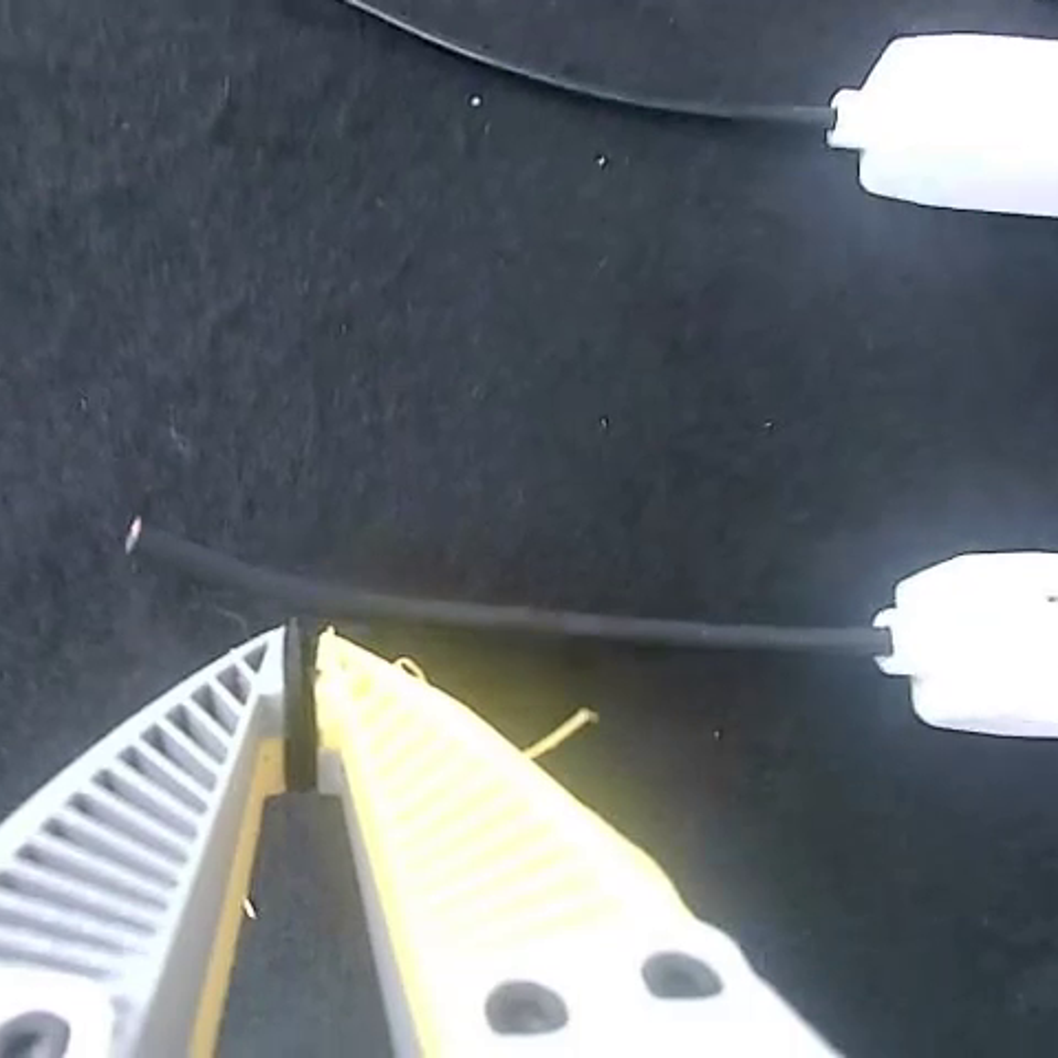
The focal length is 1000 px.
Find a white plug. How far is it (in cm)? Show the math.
Pixel: (1008, 640)
Opposite edges: (1001, 554), (1001, 735)
Apparent span = 735 - 554 = 181 px
Actual span ≈ 3.2 cm
Distance from the camera = focal length · actual span / apparent span = 1000 · 3.2 / 181 = 17.7 cm
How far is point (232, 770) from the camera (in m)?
0.099
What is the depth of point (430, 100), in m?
0.216
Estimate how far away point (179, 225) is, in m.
0.205
